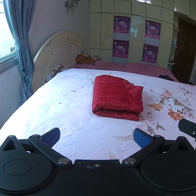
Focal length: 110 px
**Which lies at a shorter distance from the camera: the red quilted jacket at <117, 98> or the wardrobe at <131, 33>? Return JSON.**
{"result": "red quilted jacket"}

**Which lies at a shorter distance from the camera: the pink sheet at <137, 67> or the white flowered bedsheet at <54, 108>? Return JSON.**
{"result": "white flowered bedsheet"}

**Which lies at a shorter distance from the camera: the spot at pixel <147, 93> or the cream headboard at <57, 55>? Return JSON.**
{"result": "spot at pixel <147, 93>"}

